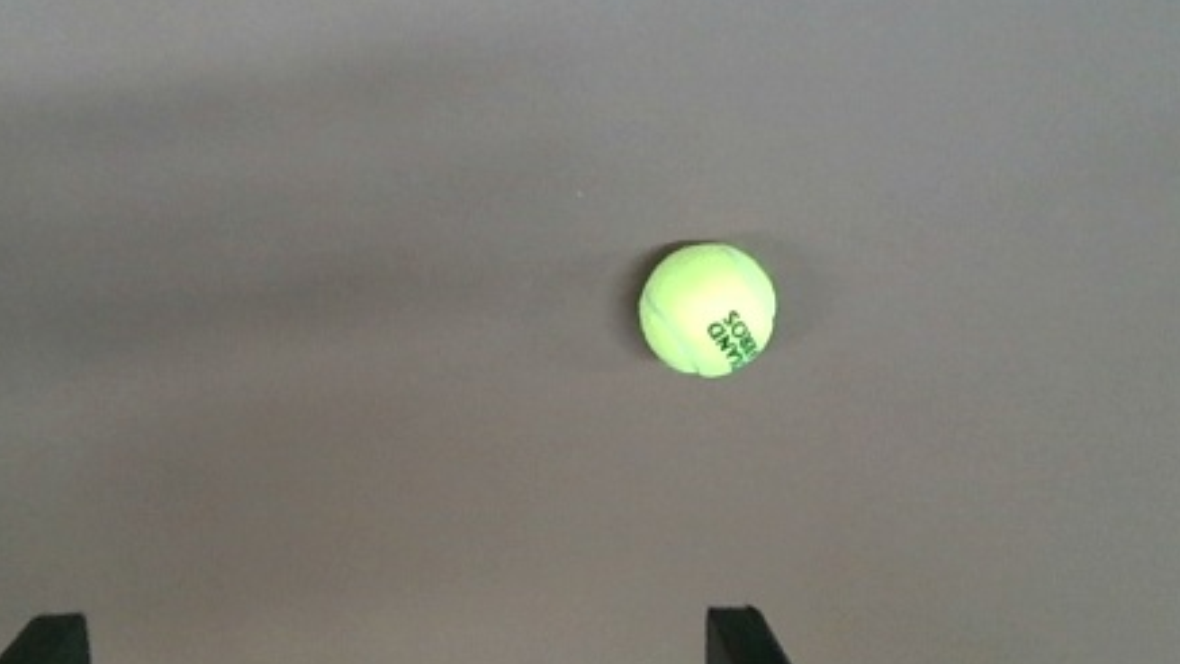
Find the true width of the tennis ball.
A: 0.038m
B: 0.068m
B: 0.068m
